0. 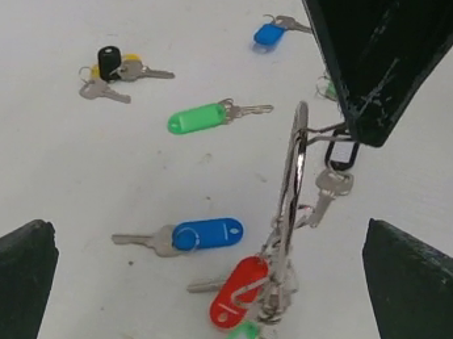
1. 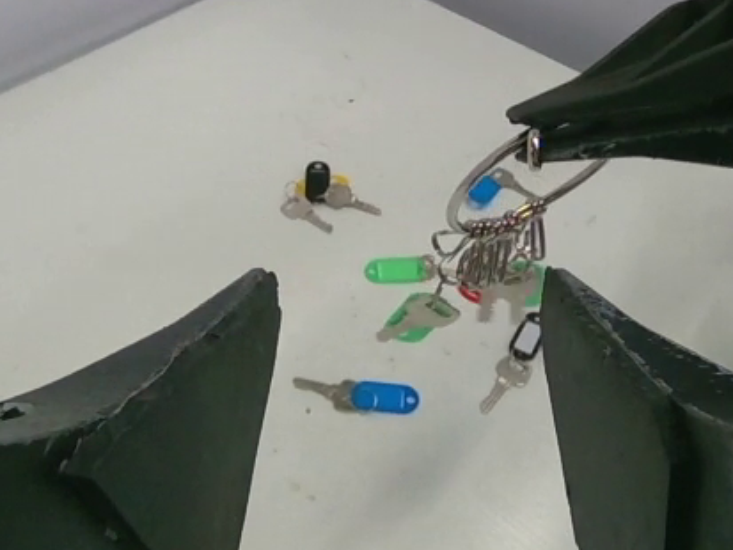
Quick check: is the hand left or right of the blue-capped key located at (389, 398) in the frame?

right

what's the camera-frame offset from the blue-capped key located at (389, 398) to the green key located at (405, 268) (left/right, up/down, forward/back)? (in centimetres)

1.0 right; 8.3 up; 8.5 forward

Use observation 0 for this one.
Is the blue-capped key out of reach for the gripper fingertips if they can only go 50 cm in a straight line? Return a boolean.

false

